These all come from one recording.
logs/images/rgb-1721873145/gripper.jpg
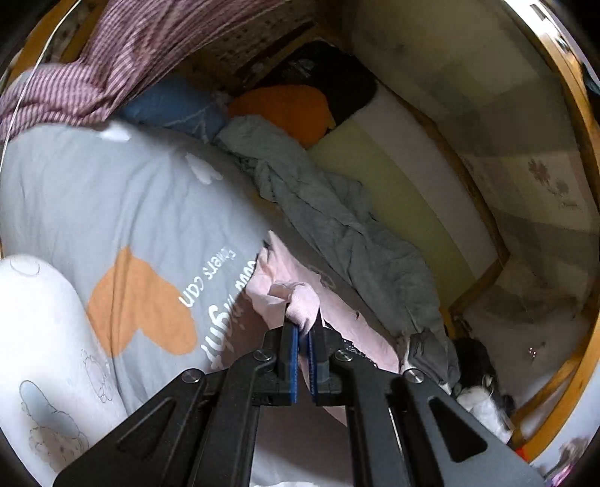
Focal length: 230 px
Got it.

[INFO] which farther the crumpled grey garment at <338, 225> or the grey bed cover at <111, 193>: The crumpled grey garment
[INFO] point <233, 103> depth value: 90.9 centimeters
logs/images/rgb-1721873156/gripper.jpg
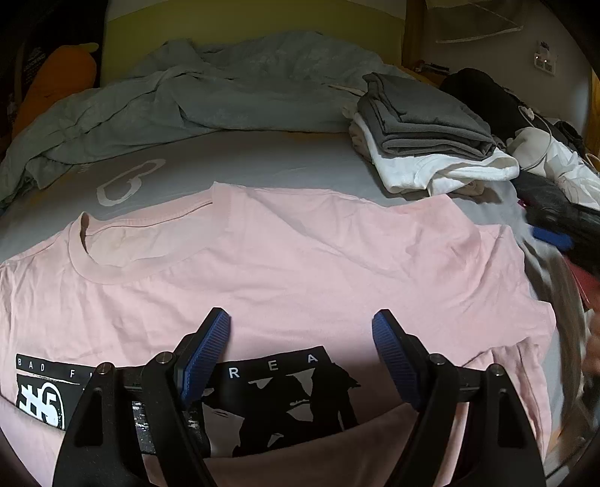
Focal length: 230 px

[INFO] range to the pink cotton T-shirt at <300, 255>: 15.6 centimeters
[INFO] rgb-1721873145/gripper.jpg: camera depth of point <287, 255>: 46.4 centimeters
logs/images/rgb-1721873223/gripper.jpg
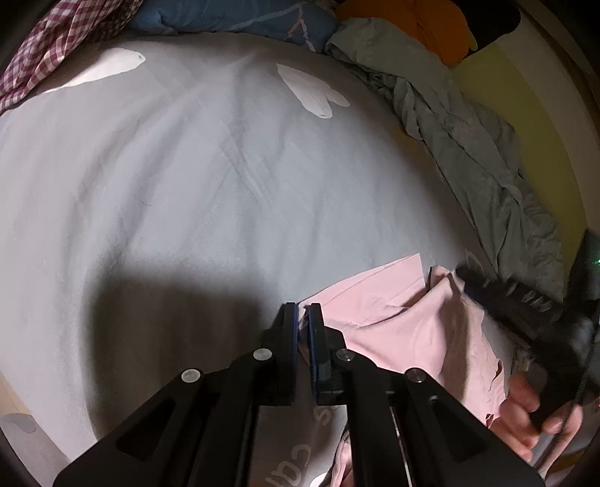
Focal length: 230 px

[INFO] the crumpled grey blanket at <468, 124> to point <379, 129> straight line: 37.1 centimeters
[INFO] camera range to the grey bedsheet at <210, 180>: 11.4 centimeters
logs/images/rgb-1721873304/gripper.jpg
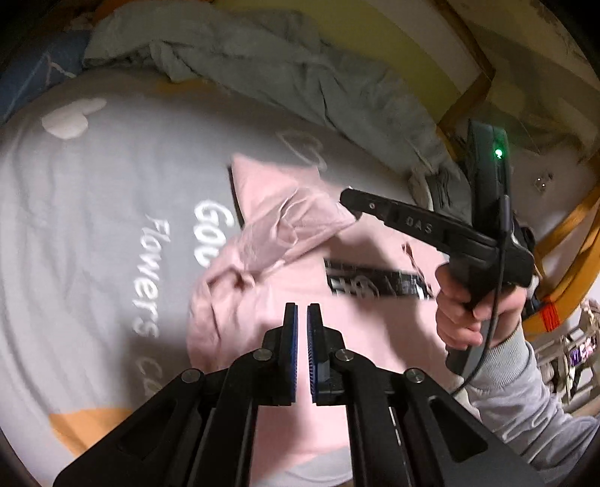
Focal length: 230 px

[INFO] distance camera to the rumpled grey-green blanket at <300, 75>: 47.9 centimeters
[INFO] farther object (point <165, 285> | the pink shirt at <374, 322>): The pink shirt at <374, 322>
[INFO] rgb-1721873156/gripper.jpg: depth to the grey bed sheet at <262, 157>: 29.6 centimeters
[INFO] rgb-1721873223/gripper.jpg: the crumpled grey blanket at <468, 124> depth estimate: 40.5 centimeters
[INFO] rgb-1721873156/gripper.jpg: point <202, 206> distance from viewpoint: 19.3 centimeters
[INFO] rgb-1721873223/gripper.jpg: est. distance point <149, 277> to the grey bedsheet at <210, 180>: 6.0 centimeters
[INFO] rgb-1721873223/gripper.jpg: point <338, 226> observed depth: 15.8 centimeters
